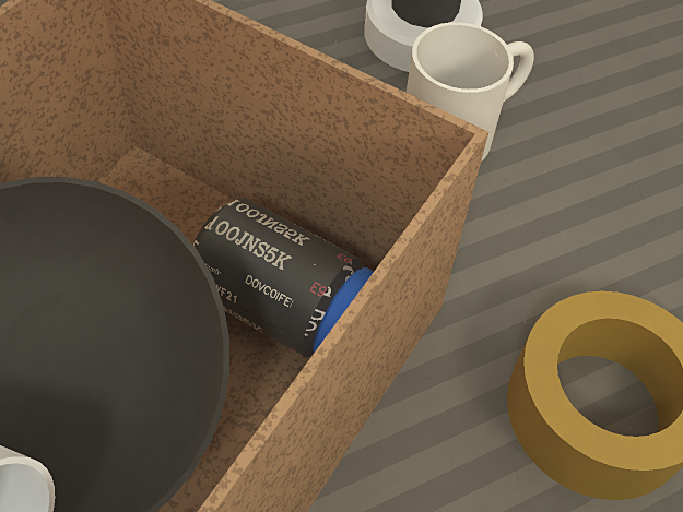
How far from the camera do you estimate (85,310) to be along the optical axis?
1.525ft

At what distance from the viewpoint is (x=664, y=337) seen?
505 mm

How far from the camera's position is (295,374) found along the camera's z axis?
0.530 metres

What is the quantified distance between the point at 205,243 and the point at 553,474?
9.67 inches

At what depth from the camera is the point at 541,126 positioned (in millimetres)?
666

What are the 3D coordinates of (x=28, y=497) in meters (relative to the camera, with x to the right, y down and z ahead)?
(-0.140, 0.109, 0.389)

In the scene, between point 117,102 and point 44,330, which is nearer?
point 44,330

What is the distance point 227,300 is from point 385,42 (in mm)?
278

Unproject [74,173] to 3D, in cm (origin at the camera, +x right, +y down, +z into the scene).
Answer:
(-18.0, -5.6, 58.2)

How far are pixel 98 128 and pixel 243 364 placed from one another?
0.191 m

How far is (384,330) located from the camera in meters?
0.431

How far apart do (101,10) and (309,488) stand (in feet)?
1.024

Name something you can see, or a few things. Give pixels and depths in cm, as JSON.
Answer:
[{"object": "mug", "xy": [467, 69], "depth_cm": 63.7}, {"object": "bowl", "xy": [62, 338], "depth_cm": 46.3}, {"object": "jar", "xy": [279, 274], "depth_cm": 49.4}]

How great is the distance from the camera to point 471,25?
60.6 cm

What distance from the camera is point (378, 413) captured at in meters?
0.521

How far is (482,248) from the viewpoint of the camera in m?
0.595

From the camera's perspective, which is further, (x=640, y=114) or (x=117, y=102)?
(x=640, y=114)
